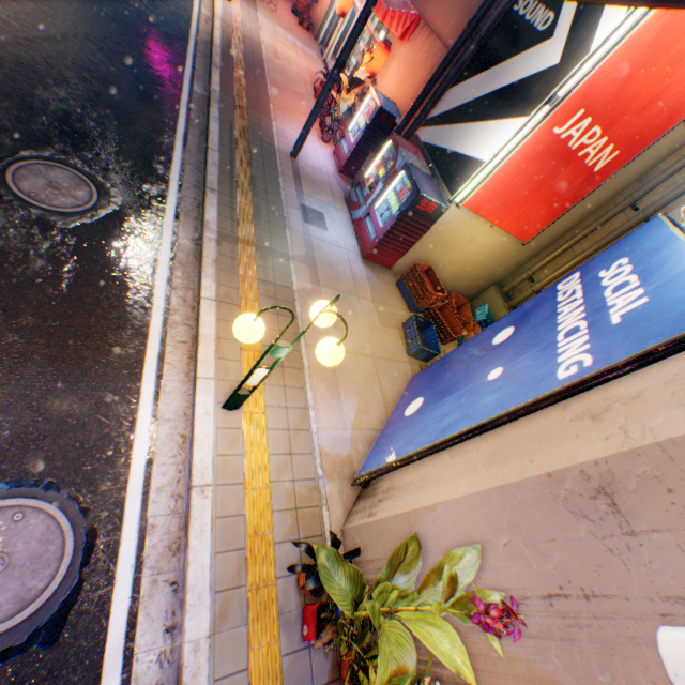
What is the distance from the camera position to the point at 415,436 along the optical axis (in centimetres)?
443

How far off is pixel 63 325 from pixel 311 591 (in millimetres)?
4287

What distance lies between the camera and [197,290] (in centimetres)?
554

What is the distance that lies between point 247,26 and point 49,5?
745 centimetres

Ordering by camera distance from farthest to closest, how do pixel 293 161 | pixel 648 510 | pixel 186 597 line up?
pixel 293 161
pixel 186 597
pixel 648 510

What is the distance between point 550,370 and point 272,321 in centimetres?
413

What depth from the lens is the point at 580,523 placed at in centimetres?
239

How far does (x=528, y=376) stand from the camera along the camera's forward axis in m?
3.44

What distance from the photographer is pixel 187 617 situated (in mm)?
3287

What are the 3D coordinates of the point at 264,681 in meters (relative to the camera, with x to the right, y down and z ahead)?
(-0.76, 3.31, 3.35)

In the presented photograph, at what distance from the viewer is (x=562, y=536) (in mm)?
2465

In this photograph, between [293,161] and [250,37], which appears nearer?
[293,161]

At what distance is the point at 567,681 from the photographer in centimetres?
231

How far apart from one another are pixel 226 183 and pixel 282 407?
4.93 meters

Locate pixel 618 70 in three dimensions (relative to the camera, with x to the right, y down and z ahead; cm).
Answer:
(448, -443, 557)

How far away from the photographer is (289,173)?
8.69 metres

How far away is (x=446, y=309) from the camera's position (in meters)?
8.80

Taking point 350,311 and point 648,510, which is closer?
point 648,510

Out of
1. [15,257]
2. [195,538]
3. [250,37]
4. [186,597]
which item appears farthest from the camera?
[250,37]

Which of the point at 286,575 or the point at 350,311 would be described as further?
the point at 350,311

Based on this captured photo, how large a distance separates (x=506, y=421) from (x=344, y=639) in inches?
105

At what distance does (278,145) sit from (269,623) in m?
9.99

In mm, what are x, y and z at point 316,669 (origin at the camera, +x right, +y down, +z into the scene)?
(-278, 3463, 3627)
